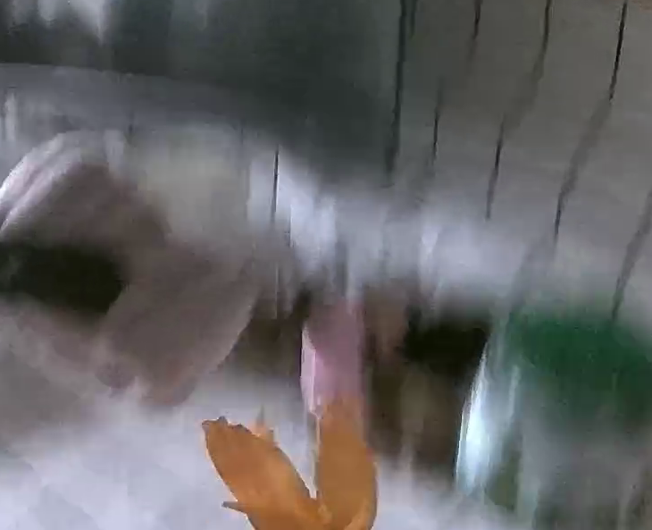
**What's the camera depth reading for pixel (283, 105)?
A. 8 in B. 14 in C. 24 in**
B.

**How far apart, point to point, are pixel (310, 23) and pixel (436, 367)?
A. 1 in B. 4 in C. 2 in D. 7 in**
D.

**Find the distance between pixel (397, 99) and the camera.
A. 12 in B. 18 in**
A.

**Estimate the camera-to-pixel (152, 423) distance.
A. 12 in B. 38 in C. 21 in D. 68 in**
A.

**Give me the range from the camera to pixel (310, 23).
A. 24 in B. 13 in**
B.

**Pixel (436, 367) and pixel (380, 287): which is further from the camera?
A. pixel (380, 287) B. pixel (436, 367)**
A.

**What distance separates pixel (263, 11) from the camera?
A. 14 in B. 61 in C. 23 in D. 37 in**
A.

